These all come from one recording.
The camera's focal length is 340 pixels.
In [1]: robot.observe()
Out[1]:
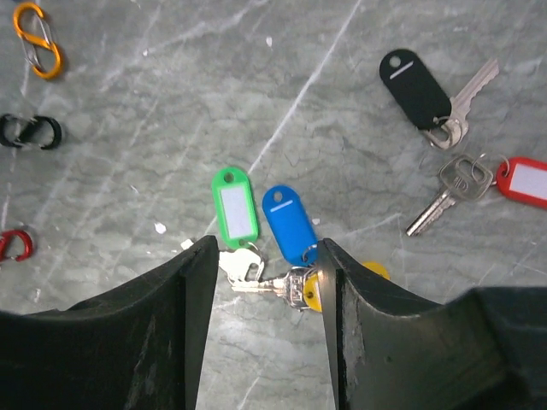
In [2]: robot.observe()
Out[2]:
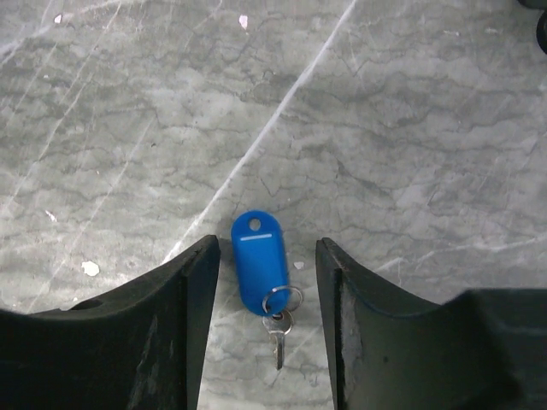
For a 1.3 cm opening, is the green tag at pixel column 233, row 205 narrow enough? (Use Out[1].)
no

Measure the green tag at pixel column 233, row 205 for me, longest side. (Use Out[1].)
4.7 cm

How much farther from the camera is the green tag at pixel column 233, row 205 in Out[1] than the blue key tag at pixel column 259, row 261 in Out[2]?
5.0 cm

